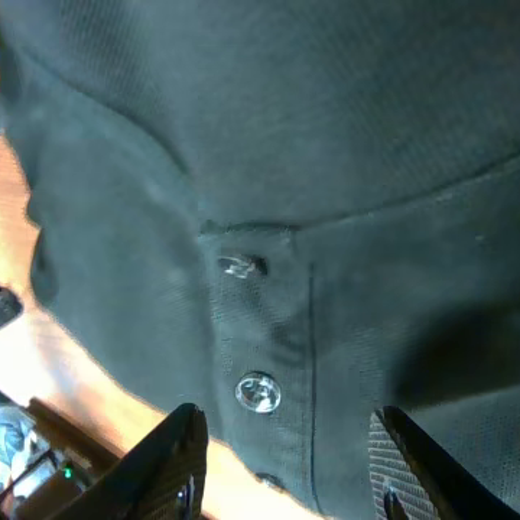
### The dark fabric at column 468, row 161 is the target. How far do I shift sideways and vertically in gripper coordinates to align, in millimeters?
right by 34 millimeters, up by 51 millimeters

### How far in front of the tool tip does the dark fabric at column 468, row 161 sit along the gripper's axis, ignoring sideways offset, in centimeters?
~1.5 centimeters

